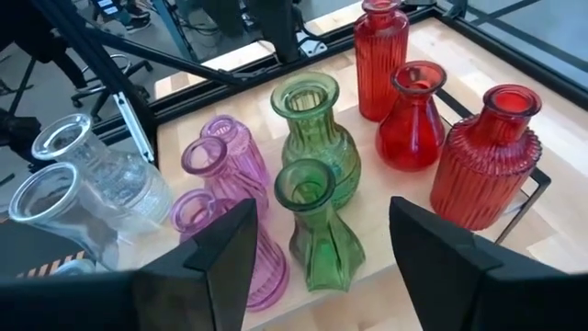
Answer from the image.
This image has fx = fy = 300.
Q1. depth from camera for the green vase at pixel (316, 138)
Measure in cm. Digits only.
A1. 23.2

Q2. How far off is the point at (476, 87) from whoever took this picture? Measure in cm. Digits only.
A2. 56.4

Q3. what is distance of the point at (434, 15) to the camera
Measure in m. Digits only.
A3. 0.720

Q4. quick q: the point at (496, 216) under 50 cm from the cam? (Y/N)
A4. Y

